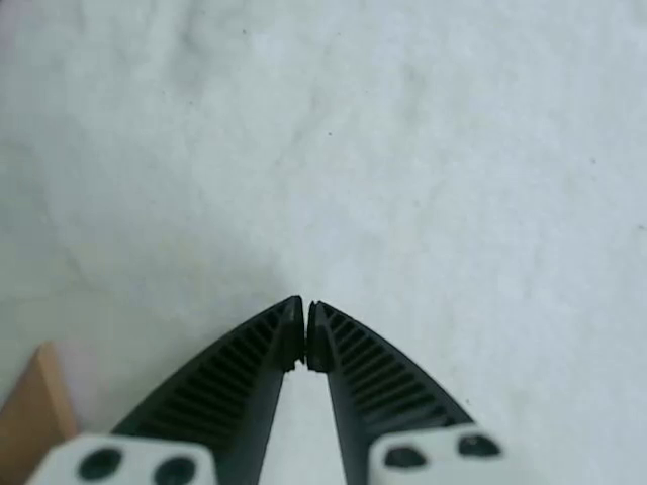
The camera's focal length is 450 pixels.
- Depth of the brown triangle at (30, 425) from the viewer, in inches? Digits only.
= 4.3
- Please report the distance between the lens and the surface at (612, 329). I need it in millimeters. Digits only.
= 149
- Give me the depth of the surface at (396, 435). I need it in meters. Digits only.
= 0.077
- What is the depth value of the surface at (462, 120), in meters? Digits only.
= 0.143
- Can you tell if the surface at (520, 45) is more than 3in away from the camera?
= yes
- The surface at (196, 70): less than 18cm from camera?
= yes
